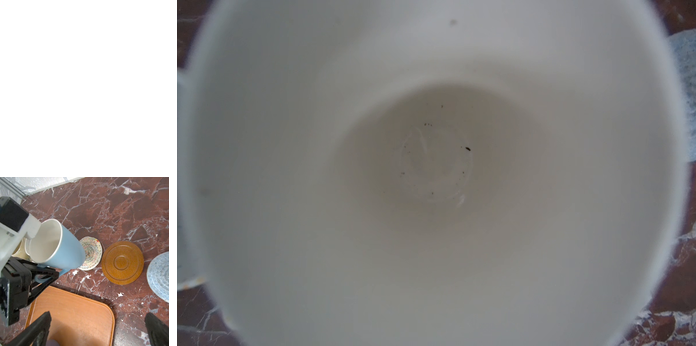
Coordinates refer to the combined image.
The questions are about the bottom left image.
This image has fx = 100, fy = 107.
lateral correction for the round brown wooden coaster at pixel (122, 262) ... right
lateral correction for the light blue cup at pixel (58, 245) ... left
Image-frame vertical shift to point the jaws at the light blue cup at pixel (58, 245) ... up
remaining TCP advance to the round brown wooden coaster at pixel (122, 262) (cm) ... 16.1
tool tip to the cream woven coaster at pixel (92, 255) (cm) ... 21.3
